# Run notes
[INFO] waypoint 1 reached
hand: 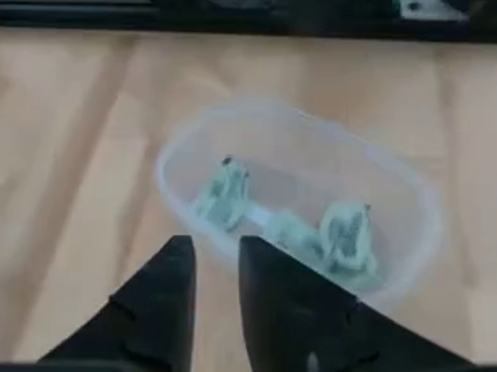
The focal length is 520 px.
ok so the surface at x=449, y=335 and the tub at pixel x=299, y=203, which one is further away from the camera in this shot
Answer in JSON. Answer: {"estimate": "tub at pixel x=299, y=203"}
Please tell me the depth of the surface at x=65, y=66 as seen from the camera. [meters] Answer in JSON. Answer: {"estimate_m": 0.410}
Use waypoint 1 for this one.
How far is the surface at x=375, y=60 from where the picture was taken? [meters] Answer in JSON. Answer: {"estimate_m": 0.405}
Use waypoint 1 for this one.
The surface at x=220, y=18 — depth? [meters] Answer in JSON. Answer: {"estimate_m": 0.417}
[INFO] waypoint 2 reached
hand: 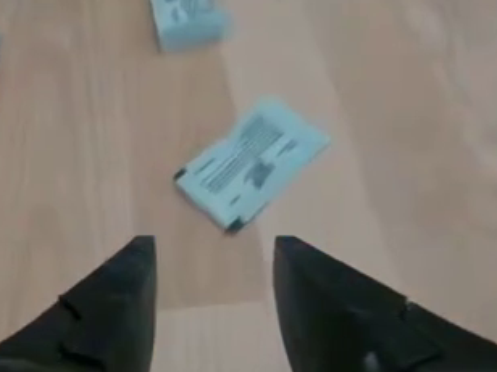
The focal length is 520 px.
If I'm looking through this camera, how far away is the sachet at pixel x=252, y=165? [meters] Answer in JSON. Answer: {"estimate_m": 0.218}
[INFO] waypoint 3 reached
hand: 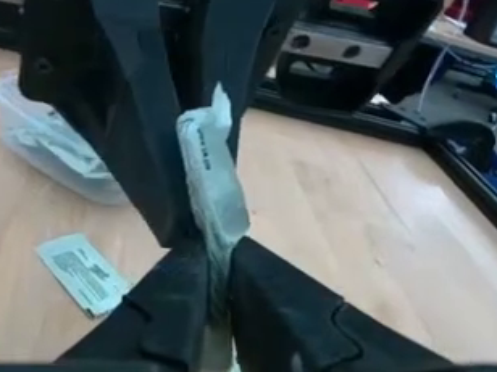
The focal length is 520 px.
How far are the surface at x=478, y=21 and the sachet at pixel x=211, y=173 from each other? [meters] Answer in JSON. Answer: {"estimate_m": 2.531}
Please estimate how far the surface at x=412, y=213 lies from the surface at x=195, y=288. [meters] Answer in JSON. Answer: {"estimate_m": 0.471}
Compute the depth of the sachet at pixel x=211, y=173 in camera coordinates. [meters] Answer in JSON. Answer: {"estimate_m": 0.106}
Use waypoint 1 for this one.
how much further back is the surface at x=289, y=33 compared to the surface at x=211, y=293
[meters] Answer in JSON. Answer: {"estimate_m": 0.128}
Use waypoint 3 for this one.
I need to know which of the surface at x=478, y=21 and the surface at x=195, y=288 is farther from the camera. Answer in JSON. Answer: {"estimate": "surface at x=478, y=21"}
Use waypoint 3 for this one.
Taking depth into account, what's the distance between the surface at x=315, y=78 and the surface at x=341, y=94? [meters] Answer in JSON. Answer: {"estimate_m": 0.013}
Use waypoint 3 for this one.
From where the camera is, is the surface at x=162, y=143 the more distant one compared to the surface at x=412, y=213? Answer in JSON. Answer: {"estimate": false}
